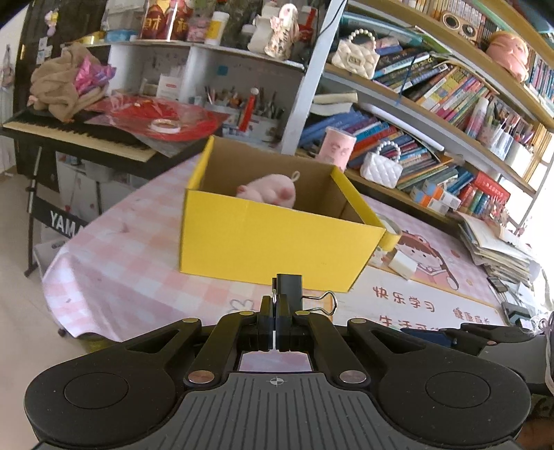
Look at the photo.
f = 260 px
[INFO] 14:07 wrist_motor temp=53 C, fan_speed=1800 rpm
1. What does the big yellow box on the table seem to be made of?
Cardboard
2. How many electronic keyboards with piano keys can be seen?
There is one electronic keyboard.
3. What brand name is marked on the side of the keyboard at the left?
YAMAHA
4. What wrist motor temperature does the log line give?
The log line gives a wrist motor temperature of 53 C.
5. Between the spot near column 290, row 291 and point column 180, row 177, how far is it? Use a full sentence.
In the real scene, point column 180, row 177 and the spot near column 290, row 291 are separated by 45.6 cm, point to point.
